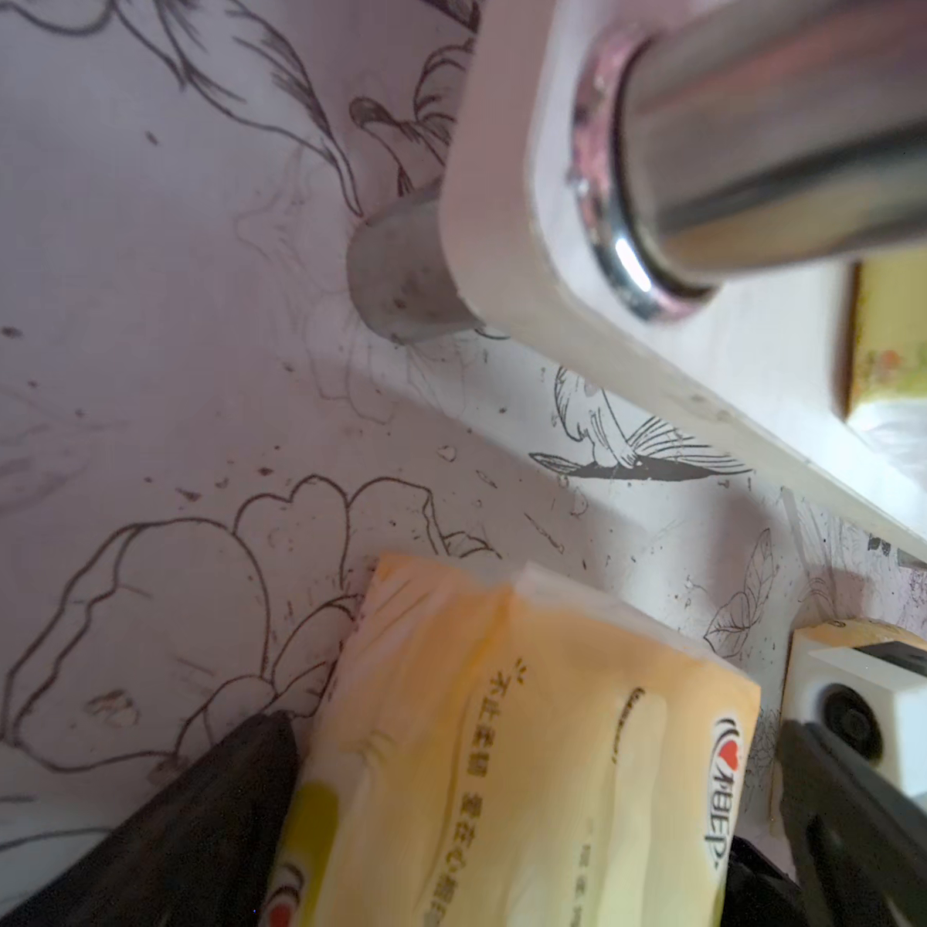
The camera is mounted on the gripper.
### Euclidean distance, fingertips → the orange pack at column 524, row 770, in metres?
The fingertips are 0.026 meters from the orange pack at column 524, row 770.

